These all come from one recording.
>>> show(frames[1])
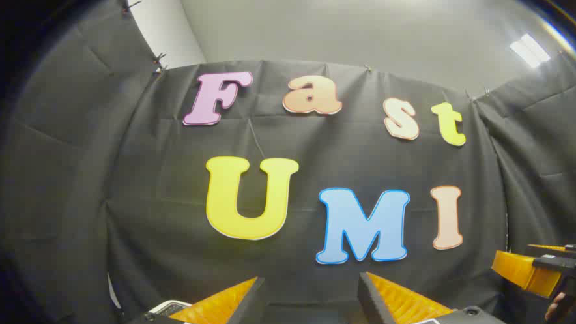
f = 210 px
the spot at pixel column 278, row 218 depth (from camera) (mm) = 701
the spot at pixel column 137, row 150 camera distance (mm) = 789
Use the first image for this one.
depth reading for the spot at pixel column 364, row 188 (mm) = 747
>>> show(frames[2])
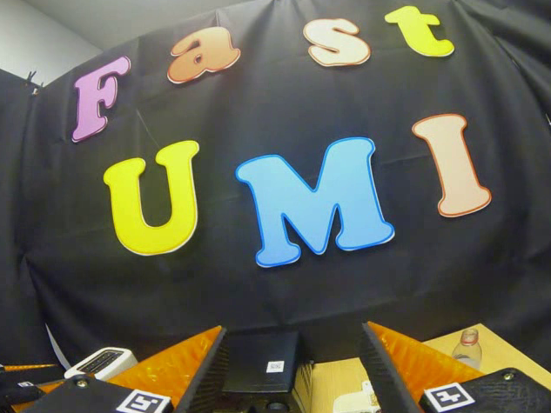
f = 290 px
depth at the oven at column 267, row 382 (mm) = 362
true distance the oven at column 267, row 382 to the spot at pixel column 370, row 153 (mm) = 560
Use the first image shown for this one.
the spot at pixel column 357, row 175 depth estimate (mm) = 765
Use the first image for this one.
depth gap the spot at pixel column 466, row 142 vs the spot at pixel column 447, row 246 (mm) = 175
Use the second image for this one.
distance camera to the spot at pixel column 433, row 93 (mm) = 569
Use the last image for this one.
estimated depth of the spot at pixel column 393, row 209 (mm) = 583
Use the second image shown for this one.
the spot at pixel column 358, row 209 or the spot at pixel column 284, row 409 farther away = spot at pixel column 358, row 209
